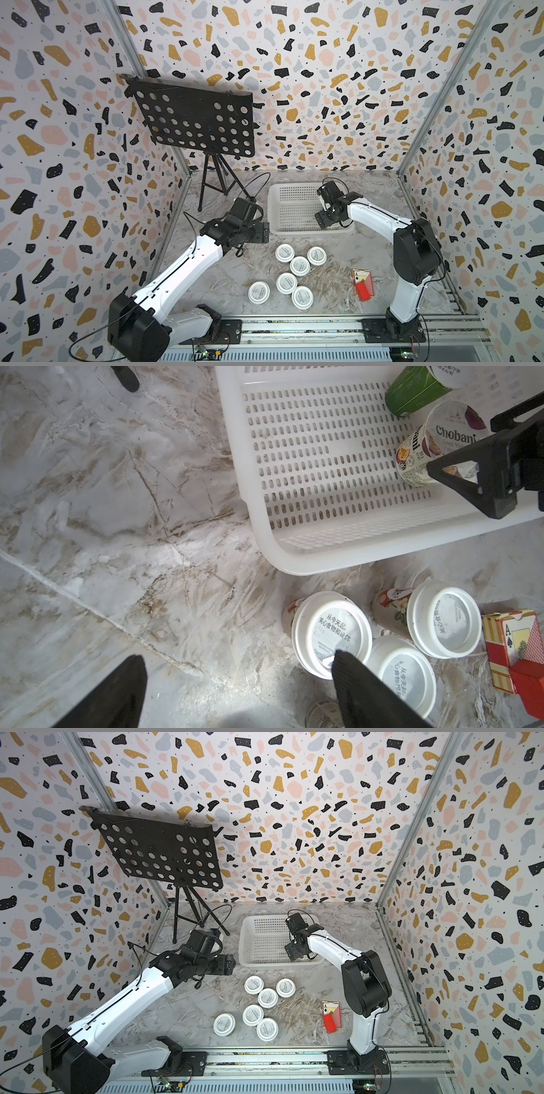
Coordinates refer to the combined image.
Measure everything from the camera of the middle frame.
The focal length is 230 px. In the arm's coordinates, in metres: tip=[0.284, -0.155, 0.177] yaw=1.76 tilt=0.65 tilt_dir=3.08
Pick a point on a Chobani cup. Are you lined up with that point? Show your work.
Chobani cup: pixel (433, 443)
Spot straight below the gripper: (213, 608)
Gap right in the image ≈ 0.236 m
Gap up in the image ≈ 0.171 m
Image right, in the arm's axes = (cos(yaw), sin(yaw)) = (cos(1.76), sin(1.76)) = (-0.188, 0.982)
Image up, in the arm's axes = (-sin(yaw), cos(yaw)) = (-0.982, -0.188)
Move = gap right × image right + gap up × image up = 0.236 × (-0.188, 0.982) + 0.171 × (-0.982, -0.188) = (-0.212, 0.200) m
Goal = tip + move = (0.284, -0.155) + (-0.212, 0.200) = (0.072, 0.045) m
Distance to move = √((-0.212)² + 0.200²) = 0.291 m
Lined up (within 0.02 m)? 0.291 ≥ 0.02, so no
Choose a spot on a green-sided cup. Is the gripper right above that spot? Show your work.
Green-sided cup: pixel (417, 388)
Spot straight below the gripper: (213, 608)
Gap right in the image ≈ 0.229 m
Gap up in the image ≈ 0.237 m
Image right, in the arm's axes = (cos(yaw), sin(yaw)) = (cos(1.76), sin(1.76)) = (-0.188, 0.982)
Image up, in the arm's axes = (-sin(yaw), cos(yaw)) = (-0.982, -0.188)
Move = gap right × image right + gap up × image up = 0.229 × (-0.188, 0.982) + 0.237 × (-0.982, -0.188) = (-0.276, 0.180) m
Goal = tip + move = (0.284, -0.155) + (-0.276, 0.180) = (0.008, 0.025) m
Distance to move = √((-0.276)² + 0.180²) = 0.330 m
Lined up (within 0.02 m)? 0.330 ≥ 0.02, so no
